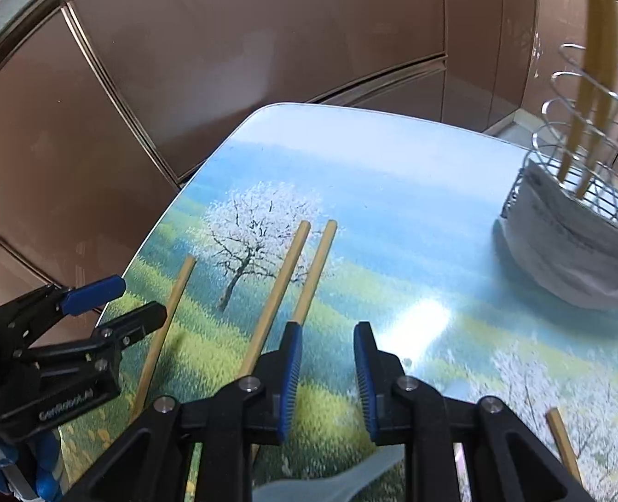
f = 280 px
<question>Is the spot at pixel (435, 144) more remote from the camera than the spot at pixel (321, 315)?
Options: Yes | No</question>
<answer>Yes</answer>
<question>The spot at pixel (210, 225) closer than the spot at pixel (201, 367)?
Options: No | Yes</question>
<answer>No</answer>
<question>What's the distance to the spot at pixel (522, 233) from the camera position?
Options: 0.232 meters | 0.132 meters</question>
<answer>0.132 meters</answer>
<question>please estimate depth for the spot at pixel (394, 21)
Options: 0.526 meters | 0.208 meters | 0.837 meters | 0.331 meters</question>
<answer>0.331 meters</answer>
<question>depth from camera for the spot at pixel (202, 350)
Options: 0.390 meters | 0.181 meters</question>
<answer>0.181 meters</answer>
